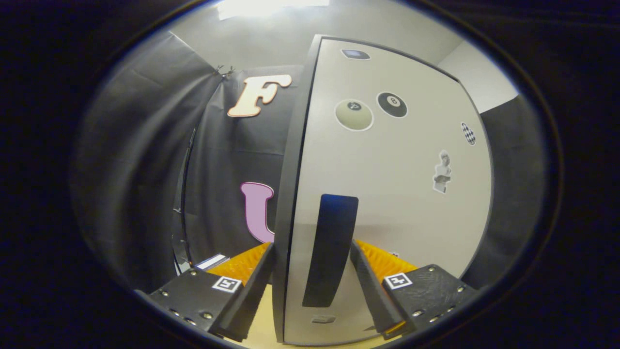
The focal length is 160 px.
the pale ball at (x=354, y=115) distance from viewpoint (centimeters): 15
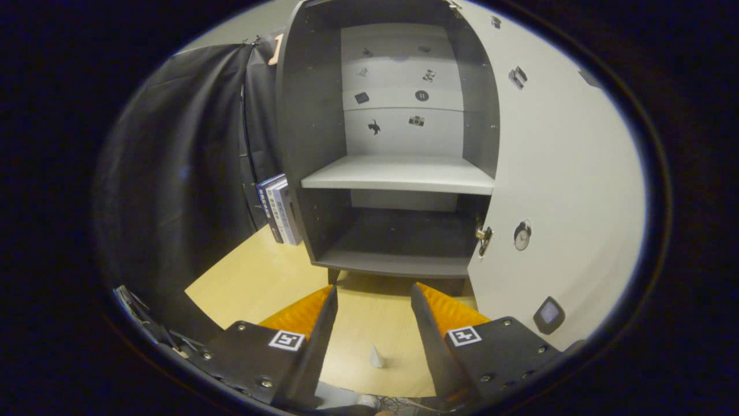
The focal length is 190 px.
pixel (x=336, y=142) distance from viewpoint (centimeters): 45
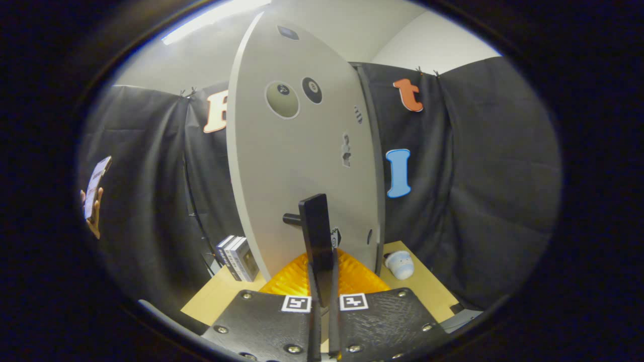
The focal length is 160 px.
the bench at (x=427, y=286) distance from viewpoint (centimeters): 47
